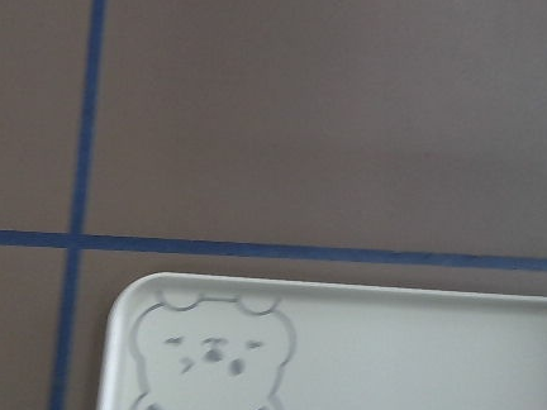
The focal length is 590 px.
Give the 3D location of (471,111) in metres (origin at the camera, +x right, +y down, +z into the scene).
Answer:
(0.159, -0.075, 0.488)

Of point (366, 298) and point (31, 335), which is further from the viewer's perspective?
point (366, 298)

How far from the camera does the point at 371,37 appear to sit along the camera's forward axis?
0.48 m

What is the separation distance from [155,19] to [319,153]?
6.21 inches

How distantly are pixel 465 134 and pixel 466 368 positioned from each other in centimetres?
18.3

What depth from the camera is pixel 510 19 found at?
0.52 meters

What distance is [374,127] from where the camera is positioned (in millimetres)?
465

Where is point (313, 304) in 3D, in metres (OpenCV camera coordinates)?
(0.029, 0.072, 0.423)

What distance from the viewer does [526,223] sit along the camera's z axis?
1.575 feet

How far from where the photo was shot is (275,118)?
44.7 centimetres

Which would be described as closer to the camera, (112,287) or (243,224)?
(112,287)

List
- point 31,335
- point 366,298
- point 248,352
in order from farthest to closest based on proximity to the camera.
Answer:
point 366,298, point 248,352, point 31,335

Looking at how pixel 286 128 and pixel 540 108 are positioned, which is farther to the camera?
pixel 540 108

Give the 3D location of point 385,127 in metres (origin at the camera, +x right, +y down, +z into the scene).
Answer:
(0.087, -0.060, 0.467)

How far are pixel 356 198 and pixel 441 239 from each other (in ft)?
0.24

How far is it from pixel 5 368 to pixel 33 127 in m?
0.16

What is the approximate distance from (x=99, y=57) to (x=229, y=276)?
18.4 cm

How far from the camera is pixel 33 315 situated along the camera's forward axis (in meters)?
0.38

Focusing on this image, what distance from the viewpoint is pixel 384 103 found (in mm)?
471

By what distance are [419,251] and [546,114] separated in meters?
0.17

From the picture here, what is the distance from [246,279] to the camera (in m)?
0.40

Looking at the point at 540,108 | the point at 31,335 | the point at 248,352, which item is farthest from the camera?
the point at 540,108

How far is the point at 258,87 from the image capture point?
449 mm
